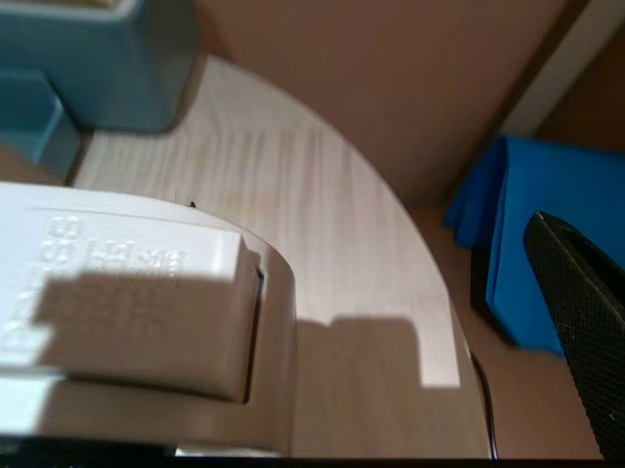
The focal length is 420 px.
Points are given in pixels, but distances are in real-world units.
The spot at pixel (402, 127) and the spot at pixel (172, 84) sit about 340 mm from each other.
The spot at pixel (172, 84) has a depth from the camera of 280 mm.
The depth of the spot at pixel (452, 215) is 611 mm.
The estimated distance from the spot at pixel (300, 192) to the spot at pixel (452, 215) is 402 mm.
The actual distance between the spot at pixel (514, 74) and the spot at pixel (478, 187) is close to 139 mm.
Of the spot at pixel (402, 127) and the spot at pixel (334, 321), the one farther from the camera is the spot at pixel (402, 127).
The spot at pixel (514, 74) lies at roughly 480 mm from the camera.
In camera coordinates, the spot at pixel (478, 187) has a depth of 524 mm.
